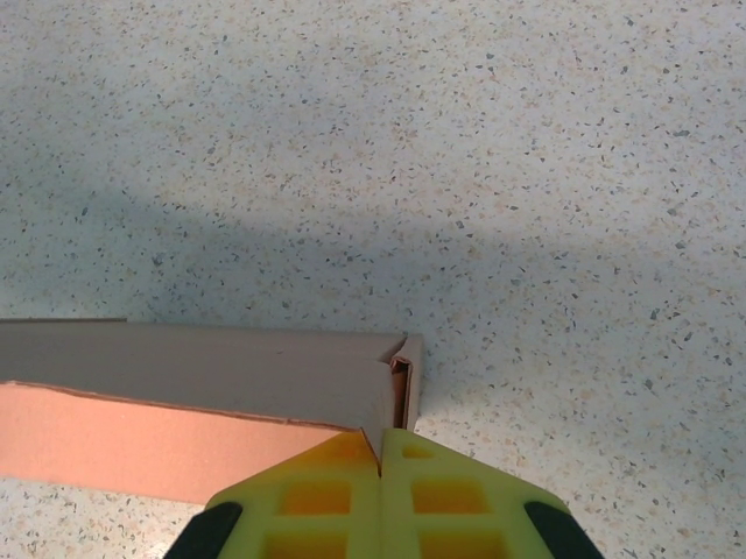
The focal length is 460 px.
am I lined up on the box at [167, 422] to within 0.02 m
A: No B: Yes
A
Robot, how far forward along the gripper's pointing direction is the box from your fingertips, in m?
0.010 m.
